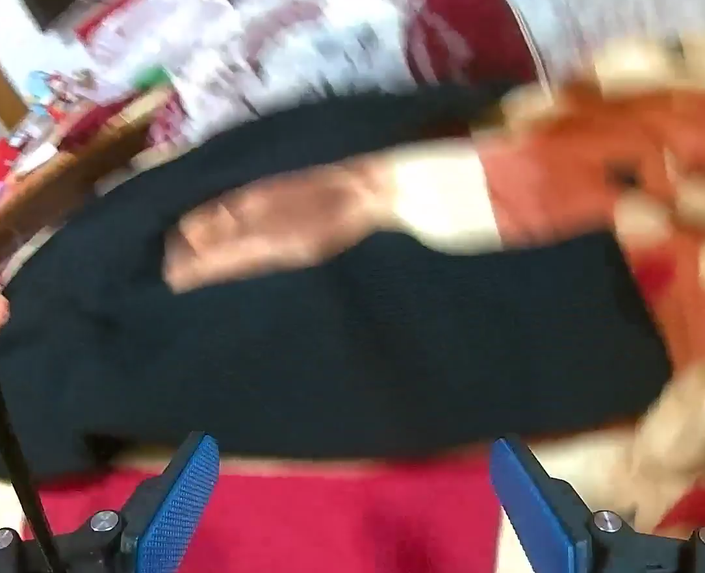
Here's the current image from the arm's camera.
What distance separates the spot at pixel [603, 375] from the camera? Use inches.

5.5

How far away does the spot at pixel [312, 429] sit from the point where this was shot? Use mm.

169

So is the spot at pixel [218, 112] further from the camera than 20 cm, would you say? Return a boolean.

true

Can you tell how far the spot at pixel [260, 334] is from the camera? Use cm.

20.2

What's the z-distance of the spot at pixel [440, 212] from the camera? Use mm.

249

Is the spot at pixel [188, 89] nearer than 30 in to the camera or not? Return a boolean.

true

